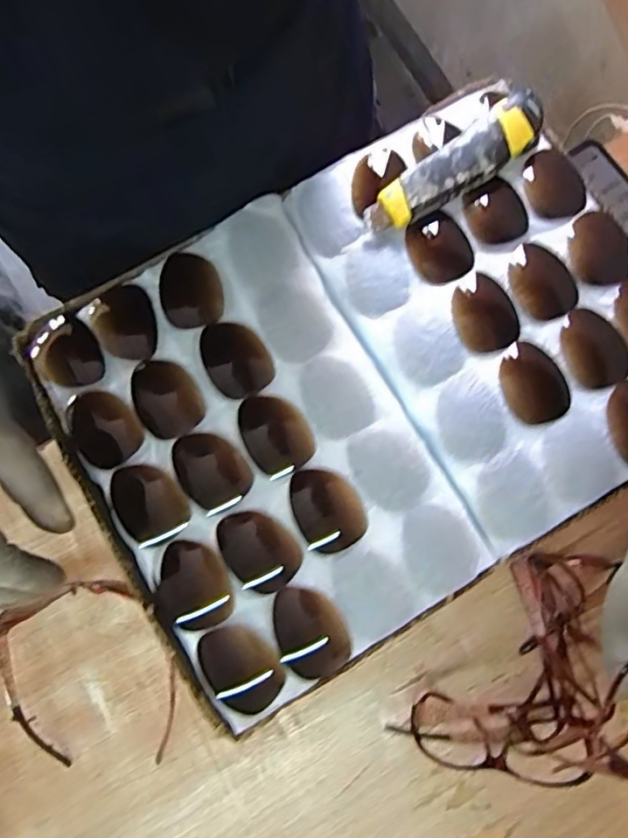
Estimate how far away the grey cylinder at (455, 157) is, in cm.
41.4
